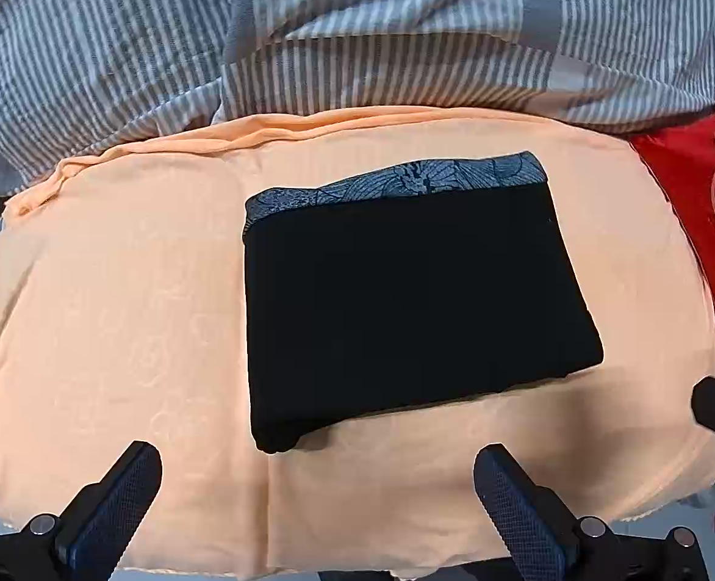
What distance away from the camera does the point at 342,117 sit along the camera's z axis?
16.88 inches

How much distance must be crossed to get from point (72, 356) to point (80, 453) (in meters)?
0.106

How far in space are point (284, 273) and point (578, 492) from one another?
0.346 meters

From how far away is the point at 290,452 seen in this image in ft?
0.986

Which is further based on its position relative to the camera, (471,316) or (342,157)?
(342,157)

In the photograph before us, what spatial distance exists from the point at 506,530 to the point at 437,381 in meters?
0.169

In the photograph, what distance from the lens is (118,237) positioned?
1.219 ft

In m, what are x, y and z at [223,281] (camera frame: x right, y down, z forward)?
(-0.135, -0.011, 0.366)

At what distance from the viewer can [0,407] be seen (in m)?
0.286

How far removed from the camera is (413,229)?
28.8 cm

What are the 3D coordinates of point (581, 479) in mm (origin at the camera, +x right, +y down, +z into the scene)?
(228, 175, 290)

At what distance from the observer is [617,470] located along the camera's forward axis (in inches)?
11.42

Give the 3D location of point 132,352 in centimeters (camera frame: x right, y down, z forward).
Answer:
(-22.3, 5.7, 32.3)

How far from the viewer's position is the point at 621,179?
1.346ft

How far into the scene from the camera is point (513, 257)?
277 millimetres

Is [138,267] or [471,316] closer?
[471,316]

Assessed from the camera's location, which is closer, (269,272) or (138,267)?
(269,272)

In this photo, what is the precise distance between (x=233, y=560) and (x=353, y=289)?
284 millimetres

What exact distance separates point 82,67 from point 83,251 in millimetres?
229

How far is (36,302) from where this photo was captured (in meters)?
0.334

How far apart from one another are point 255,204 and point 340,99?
7.81 inches
